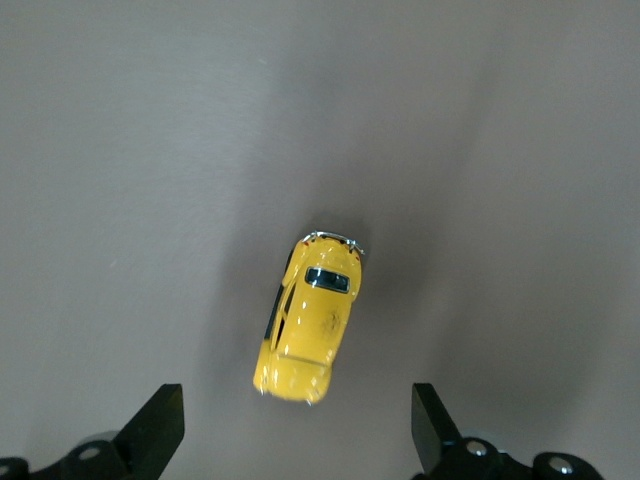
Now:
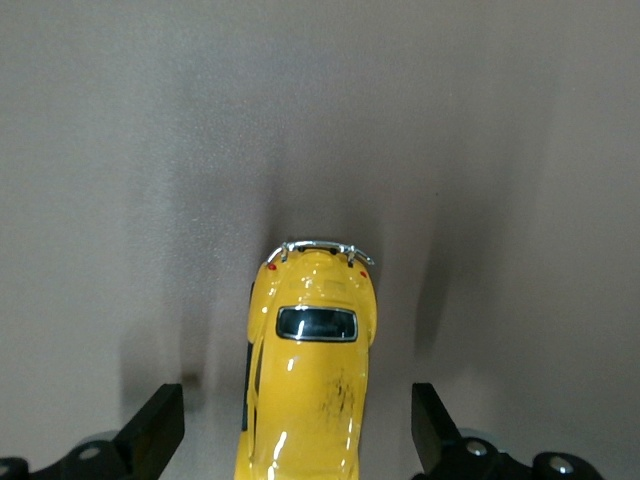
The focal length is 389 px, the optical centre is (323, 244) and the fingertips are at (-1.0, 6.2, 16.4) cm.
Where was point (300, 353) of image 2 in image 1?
[314, 293]
